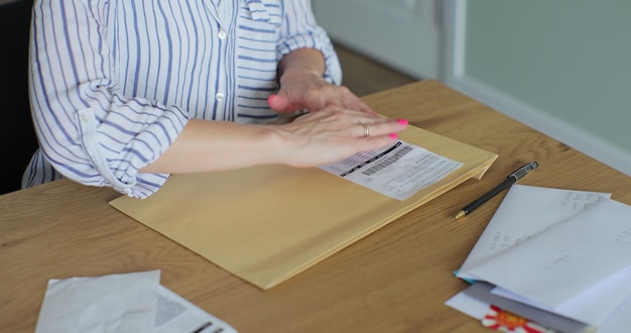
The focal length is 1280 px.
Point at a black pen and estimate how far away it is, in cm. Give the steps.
Pixel: (498, 189)
Edges: (454, 219), (536, 162)
Span in the image = sqrt((536 - 454)^2 + (219 - 162)^2) = 100 px
Physical span: about 12.7 cm
Depth = focal length * physical span / span in the image = 1280 * 12.7 / 100 = 162.6 cm
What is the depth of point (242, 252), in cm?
149.1
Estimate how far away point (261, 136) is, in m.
1.582
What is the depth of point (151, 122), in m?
1.549
